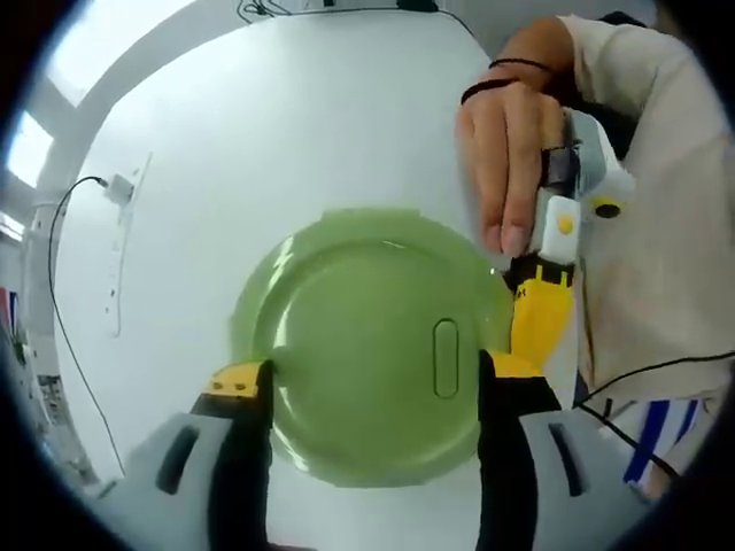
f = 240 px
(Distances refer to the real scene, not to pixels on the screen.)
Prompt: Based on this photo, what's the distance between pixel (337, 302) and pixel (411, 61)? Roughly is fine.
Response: around 35cm

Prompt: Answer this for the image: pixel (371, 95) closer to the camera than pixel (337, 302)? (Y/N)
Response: N

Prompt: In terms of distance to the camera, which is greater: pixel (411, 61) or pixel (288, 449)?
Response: pixel (411, 61)

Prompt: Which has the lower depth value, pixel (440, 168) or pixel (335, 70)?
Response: pixel (440, 168)

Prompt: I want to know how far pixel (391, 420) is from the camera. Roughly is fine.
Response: around 11cm

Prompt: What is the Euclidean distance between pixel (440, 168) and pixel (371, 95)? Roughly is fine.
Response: around 13cm

